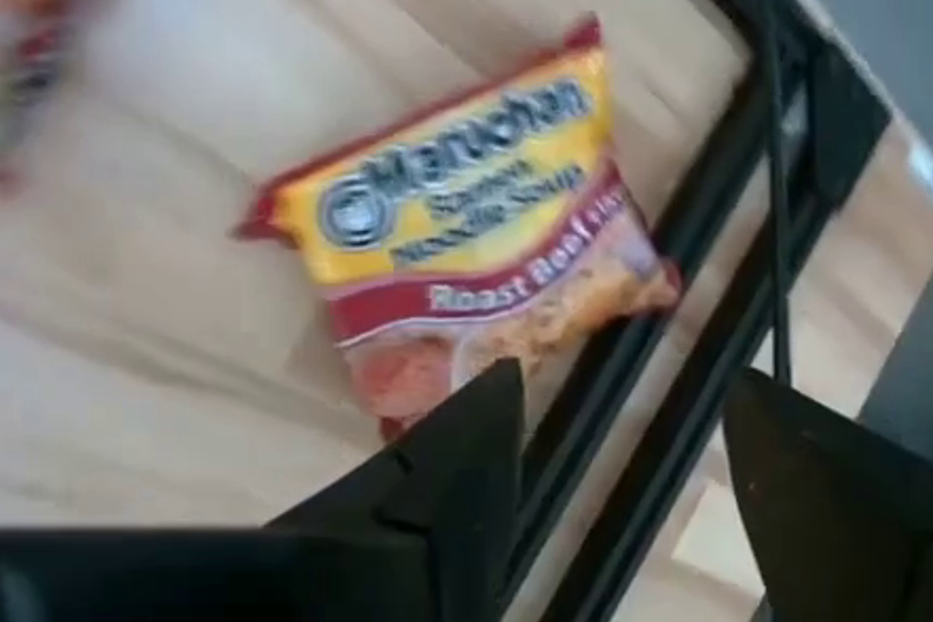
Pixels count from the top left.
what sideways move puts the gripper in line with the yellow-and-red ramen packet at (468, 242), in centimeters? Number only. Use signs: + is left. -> 4.2
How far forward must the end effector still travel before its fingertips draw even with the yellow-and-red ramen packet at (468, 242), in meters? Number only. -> 0.122
